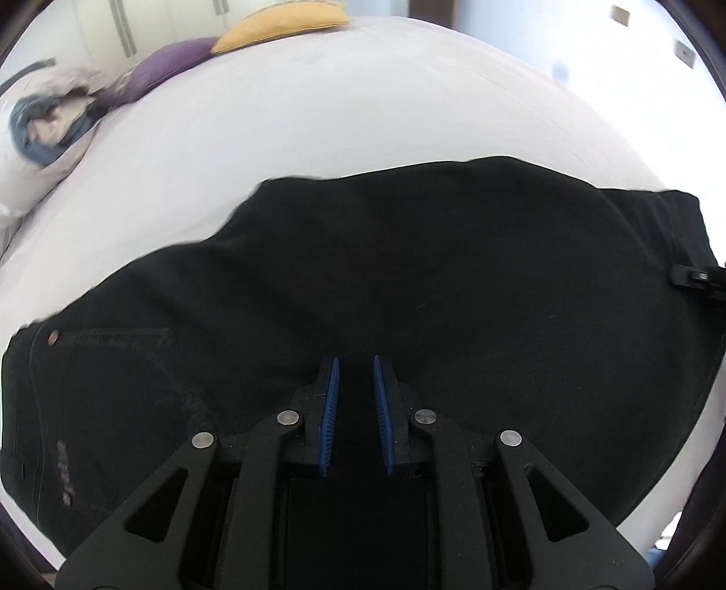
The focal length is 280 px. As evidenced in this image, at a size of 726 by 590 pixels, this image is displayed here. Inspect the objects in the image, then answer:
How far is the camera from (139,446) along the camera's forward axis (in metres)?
0.11

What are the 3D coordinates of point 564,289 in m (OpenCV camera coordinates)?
(0.118, -0.005, 0.134)

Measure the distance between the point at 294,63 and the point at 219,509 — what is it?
56.0cm

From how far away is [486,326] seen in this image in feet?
0.42

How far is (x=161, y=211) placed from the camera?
19.0cm

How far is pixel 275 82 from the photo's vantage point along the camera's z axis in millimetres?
308

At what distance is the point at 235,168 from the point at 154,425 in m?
0.20

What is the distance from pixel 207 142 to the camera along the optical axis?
0.770 feet

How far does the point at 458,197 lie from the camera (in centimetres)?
14.9

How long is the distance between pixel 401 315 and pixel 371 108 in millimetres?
229

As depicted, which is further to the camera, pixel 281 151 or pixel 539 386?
pixel 281 151

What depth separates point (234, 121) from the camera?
0.25 metres

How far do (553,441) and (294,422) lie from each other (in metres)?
0.12

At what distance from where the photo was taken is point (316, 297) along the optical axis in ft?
0.45

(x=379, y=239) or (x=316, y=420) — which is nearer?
(x=316, y=420)

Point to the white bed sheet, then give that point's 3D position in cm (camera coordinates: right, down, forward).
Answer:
[340,135], at (-1.8, -14.0, 21.5)

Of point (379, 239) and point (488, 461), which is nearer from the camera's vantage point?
point (488, 461)

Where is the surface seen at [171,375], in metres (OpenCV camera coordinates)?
(-0.109, 0.044, 0.131)
